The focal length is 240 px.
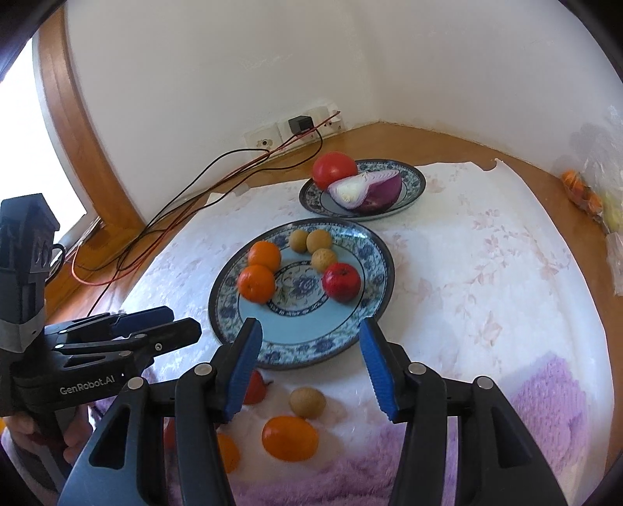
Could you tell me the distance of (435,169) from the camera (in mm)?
321

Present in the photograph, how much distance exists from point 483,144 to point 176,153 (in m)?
0.72

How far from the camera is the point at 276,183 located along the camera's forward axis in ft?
1.47

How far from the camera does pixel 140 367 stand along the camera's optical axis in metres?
0.09

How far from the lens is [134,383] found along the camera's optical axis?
61 millimetres

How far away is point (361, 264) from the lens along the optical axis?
0.22 meters

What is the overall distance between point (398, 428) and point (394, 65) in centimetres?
72.8

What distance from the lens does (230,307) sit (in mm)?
220

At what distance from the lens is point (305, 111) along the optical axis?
547 millimetres

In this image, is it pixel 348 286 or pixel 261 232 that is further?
pixel 261 232

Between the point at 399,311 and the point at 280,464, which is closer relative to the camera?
the point at 280,464

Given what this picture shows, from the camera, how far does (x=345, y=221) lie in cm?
25.2

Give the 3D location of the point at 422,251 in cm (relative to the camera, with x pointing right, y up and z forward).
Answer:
(11.0, 1.1, 21.6)

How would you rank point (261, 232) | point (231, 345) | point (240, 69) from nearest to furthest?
1. point (231, 345)
2. point (261, 232)
3. point (240, 69)

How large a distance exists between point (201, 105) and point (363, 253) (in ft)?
1.70

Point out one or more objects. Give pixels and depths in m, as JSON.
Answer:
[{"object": "wooden table", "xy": [448, 144], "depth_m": 0.415}, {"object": "round blue-patterned plate", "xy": [347, 334], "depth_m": 0.167}, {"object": "red fruit", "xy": [342, 281], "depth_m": 0.183}]

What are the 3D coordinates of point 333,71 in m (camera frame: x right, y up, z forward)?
(0.063, 0.535, 0.507)

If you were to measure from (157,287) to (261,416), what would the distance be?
0.25 metres
